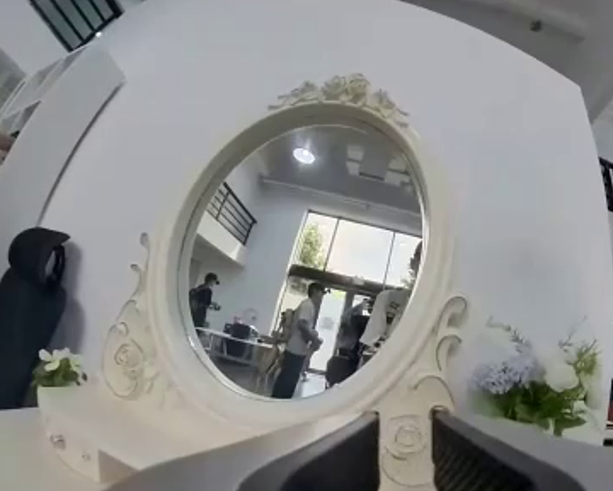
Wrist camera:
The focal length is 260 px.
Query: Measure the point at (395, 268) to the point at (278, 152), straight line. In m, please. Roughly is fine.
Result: 0.38 meters
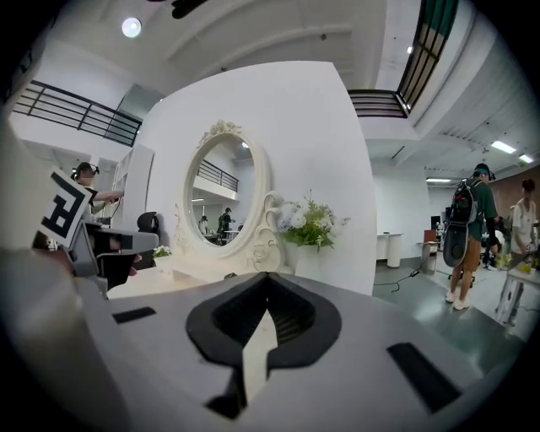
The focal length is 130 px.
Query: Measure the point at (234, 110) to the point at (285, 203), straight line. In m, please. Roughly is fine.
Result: 0.62 meters
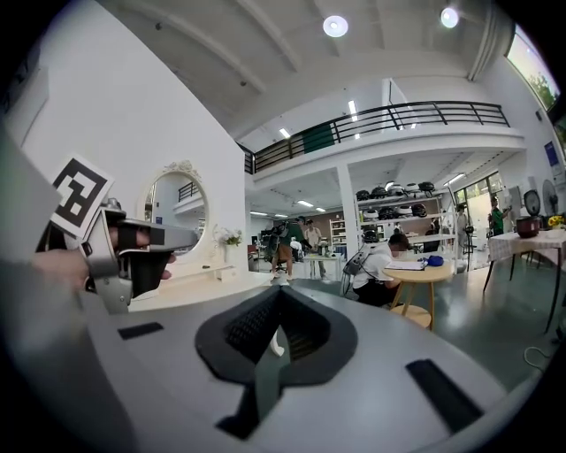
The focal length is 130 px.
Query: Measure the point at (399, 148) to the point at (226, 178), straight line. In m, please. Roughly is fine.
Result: 3.01 meters
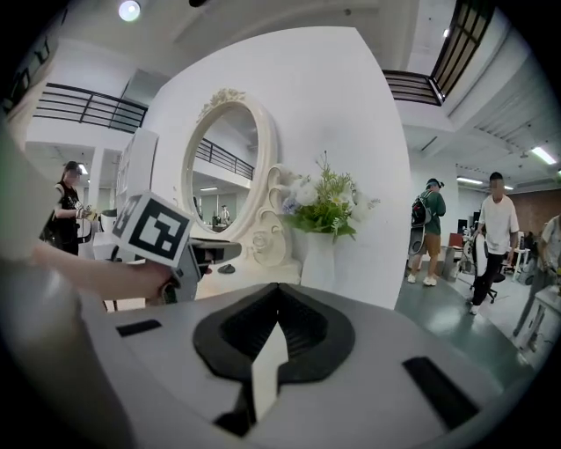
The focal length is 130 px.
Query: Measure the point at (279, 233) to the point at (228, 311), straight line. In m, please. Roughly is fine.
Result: 0.33 meters
